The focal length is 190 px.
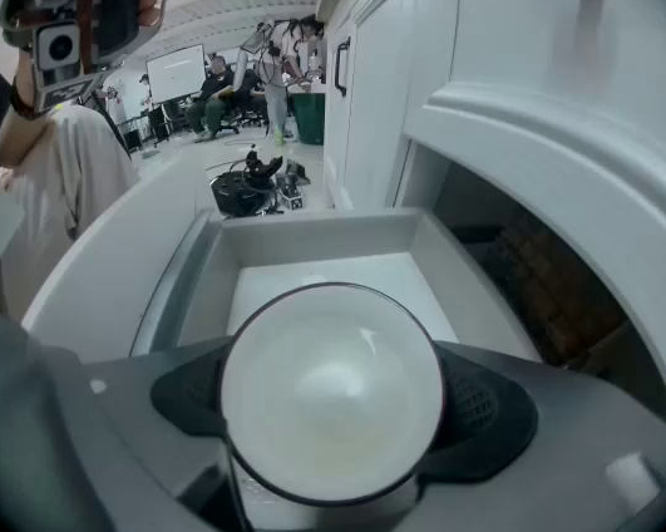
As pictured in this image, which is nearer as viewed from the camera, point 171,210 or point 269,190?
point 171,210

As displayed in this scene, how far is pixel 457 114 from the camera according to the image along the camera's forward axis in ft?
0.296

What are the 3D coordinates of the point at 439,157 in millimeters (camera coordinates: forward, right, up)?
(175, 120, 120)

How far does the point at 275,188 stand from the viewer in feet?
2.804

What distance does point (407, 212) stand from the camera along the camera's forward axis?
0.210m

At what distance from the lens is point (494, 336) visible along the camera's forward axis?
0.417ft

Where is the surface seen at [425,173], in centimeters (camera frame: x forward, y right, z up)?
(19.0, 10.7, 10.5)

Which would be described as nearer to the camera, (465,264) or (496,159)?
(496,159)

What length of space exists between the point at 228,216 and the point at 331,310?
2.961 ft

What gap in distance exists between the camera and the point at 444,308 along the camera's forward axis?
19.4 cm

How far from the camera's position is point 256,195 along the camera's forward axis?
2.593 ft

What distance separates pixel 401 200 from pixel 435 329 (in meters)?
0.154

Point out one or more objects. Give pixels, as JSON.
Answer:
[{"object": "cup", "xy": [331, 390]}]

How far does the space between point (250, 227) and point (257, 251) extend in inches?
1.34

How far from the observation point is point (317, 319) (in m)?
0.086

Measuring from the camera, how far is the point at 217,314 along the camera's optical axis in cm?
16.9

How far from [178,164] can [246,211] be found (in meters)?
0.721

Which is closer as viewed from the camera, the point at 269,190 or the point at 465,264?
the point at 465,264
